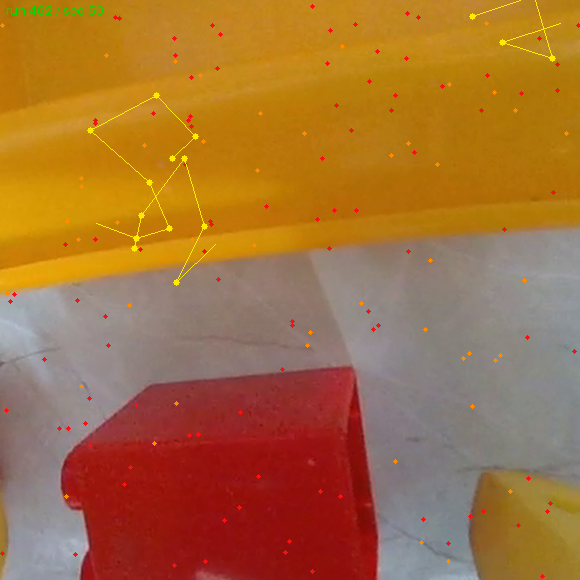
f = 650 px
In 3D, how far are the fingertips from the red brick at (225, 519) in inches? 0.4 inches.
